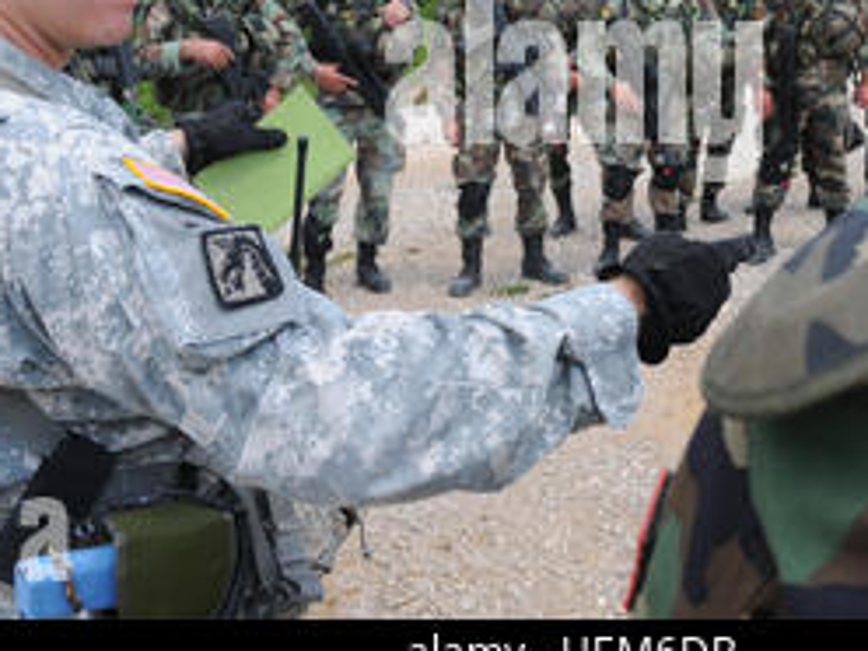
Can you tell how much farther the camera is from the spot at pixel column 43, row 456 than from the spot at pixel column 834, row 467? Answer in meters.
Along the depth axis, the spot at pixel column 43, row 456 lies beyond the spot at pixel column 834, row 467 by 0.414 m.
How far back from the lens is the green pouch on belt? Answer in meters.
The distance from the camera to the green pouch on belt is 1.172 m.
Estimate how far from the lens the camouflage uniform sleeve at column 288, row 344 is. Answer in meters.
The camouflage uniform sleeve at column 288, row 344 has a depth from the camera of 1.093 m.
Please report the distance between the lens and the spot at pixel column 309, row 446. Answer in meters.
Relative to the camera, the spot at pixel column 309, row 446 sits at a depth of 1.068 m.
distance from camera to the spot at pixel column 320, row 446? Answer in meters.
Seen from the camera, the spot at pixel column 320, row 446 lies at a depth of 1.068 m.
